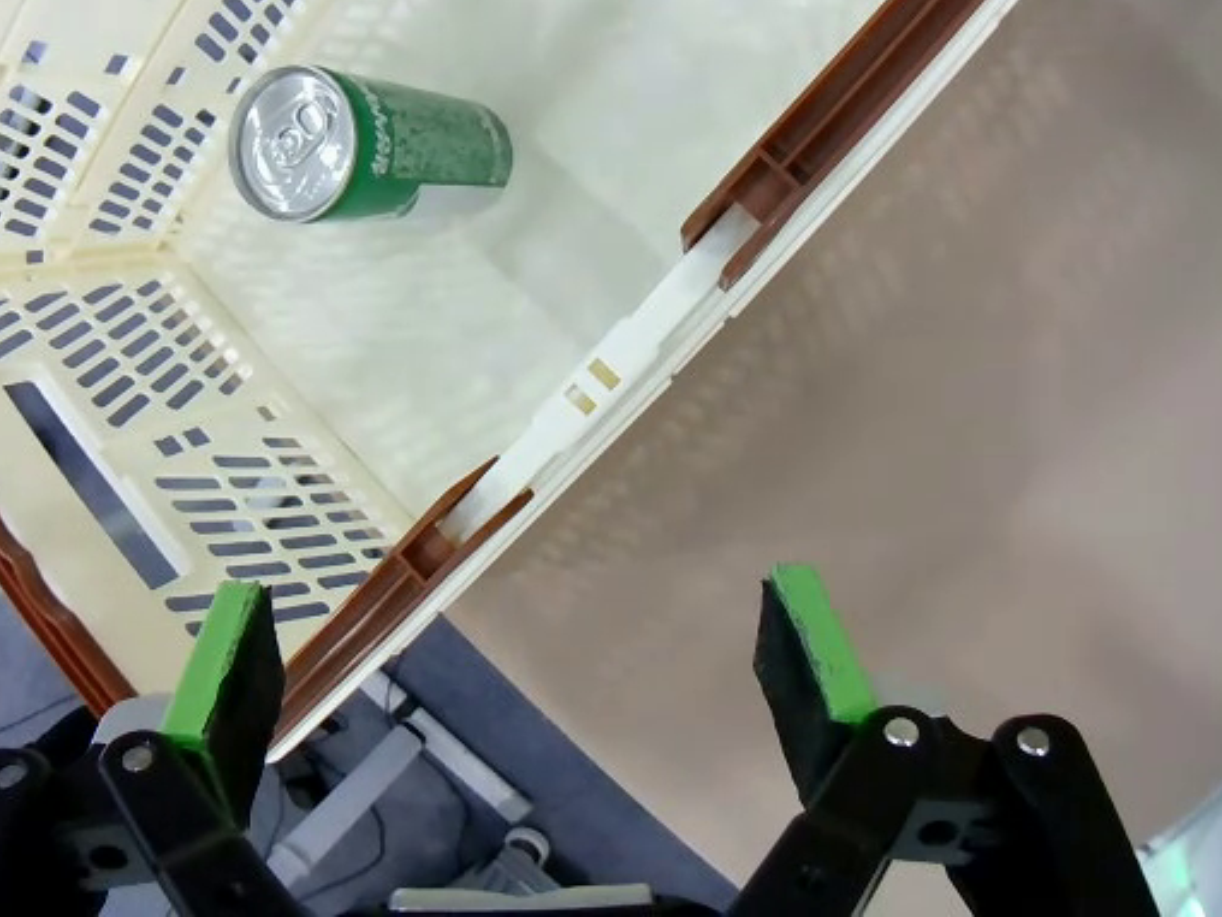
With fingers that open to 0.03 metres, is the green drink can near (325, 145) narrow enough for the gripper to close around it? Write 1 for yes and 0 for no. 0
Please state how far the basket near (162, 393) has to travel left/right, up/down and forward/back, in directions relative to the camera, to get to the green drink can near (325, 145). 0.099 metres right, then 0.083 metres up, then 0.104 metres back
